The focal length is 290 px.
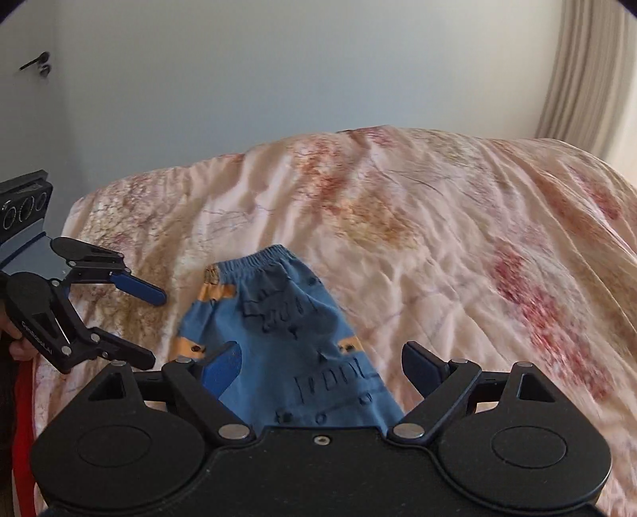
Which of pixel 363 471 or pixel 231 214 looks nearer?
pixel 363 471

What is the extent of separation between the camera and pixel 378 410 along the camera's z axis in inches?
8.60

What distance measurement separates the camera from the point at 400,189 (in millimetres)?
435

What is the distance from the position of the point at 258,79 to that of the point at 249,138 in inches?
11.73

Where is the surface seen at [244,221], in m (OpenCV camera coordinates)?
(-0.095, -0.065, 0.355)

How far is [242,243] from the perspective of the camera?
1.096 ft

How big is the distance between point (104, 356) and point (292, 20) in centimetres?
139.5

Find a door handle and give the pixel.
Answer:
[43,57]

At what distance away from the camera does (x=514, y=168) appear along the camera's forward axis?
55.3 centimetres

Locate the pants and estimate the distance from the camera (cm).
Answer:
[287, 330], 26.6 cm

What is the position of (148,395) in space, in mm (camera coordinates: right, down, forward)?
(-55, 38, 77)

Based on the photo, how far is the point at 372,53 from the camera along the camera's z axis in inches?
45.06

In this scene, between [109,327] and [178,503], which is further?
[109,327]

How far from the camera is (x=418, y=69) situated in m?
1.256

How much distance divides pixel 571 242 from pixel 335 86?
1256 millimetres

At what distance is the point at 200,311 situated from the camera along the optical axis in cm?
26.2

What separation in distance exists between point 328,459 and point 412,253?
1.054 ft

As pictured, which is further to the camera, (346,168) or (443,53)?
(443,53)

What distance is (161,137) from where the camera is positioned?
44.20 inches
